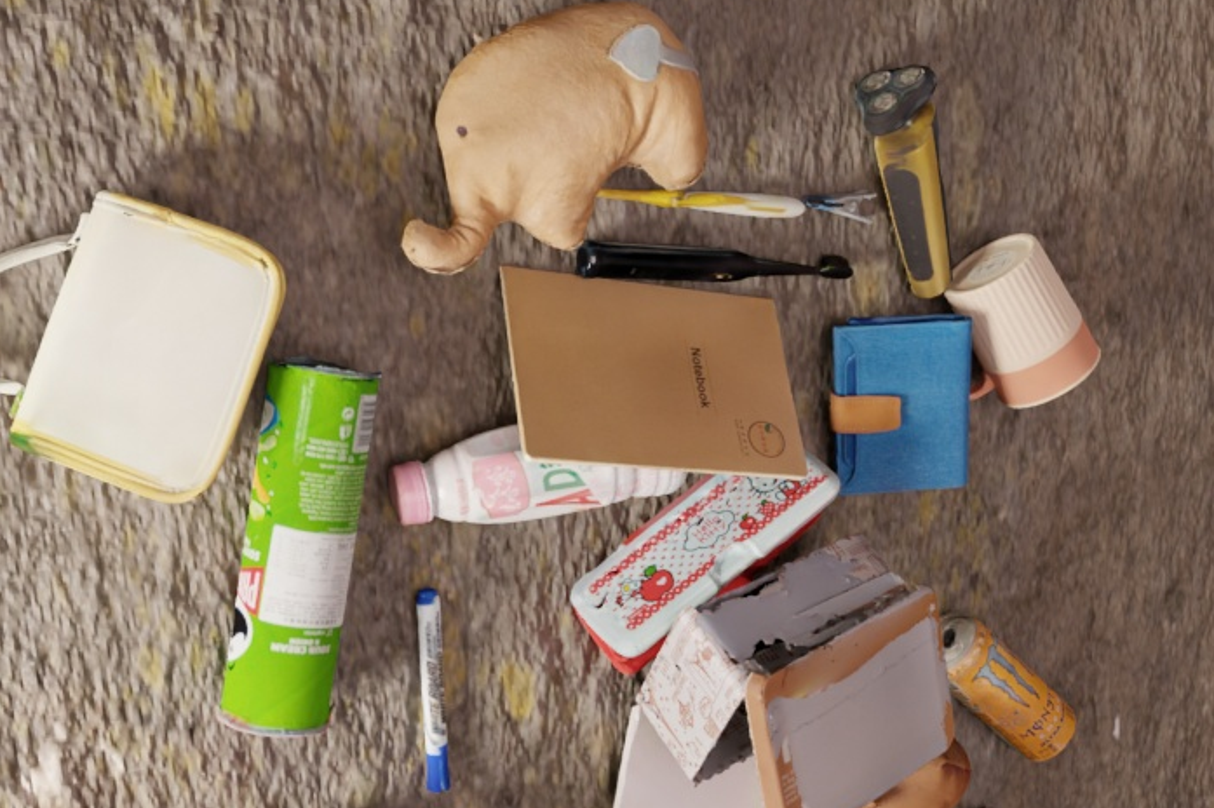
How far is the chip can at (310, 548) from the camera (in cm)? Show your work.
Edge pixels: (324, 364), (269, 736)
Real size across the view ≈ 23.7 cm
Size in pixels = √((324 − 269)² + (736 − 364)²) = 376 px
Focal length ≈ 1600 px
Distance = focal length × real size ÷ size in pixels = 1600 × 23.7 ÷ 376 = 100.9 cm
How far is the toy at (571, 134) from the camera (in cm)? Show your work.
Edge pixels: (436, 138), (708, 138)
Real size across the view ≈ 17.3 cm
Size in pixels = 708 − 436 = 272 px
Distance = focal length × real size ÷ size in pixels = 1600 × 17.3 ÷ 272 = 101.8 cm
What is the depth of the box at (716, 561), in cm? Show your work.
Edge pixels: (593, 642), (817, 459)
Real size across the view ≈ 20.5 cm
Size in pixels = √((817 − 593)² + (642 − 459)²) = 289 px
Distance = focal length × real size ÷ size in pixels = 1600 × 20.5 ÷ 289 = 113.5 cm
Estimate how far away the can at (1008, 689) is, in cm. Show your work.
Edge pixels: (941, 620), (1070, 742)
Real size across the view ≈ 14.4 cm
Size in pixels = √((1070 − 941)² + (742 − 620)²) = 178 px
Distance = focal length × real size ÷ size in pixels = 1600 × 14.4 ÷ 178 = 129.4 cm
